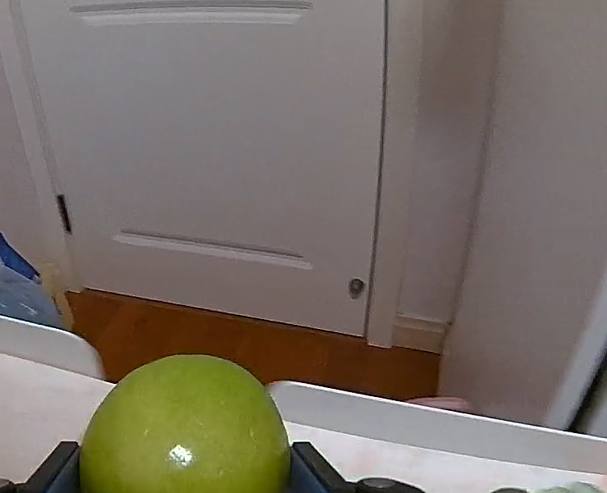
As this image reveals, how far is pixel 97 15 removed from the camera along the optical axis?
1.099 m

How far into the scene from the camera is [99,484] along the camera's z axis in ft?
0.346

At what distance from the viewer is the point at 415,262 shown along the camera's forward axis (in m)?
1.276

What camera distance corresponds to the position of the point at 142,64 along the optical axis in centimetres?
114.3

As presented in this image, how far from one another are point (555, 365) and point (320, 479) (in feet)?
1.070

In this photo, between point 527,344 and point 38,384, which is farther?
point 527,344

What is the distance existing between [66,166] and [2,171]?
15.3cm

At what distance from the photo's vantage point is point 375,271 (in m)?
1.305

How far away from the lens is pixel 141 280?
1.479 metres

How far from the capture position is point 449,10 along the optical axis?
961 mm

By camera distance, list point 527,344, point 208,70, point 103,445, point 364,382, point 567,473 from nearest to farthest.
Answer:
point 103,445 < point 567,473 < point 527,344 < point 208,70 < point 364,382

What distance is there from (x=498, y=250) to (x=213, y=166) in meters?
0.660

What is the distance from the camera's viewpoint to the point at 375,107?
3.600ft

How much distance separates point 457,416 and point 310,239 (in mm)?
1016

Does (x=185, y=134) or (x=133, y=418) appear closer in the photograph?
(x=133, y=418)

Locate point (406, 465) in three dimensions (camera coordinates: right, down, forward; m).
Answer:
(0.056, 0.110, 0.298)

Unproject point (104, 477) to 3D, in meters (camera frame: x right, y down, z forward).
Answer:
(-0.037, 0.044, 0.105)

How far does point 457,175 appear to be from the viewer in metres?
1.138

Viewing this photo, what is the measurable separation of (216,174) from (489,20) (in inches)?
24.79

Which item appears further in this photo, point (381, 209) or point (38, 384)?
point (381, 209)

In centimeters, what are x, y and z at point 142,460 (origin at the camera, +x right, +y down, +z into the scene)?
(-2.9, 3.9, 10.3)

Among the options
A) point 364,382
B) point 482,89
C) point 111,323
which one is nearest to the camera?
point 482,89

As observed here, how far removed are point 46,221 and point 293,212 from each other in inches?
24.52
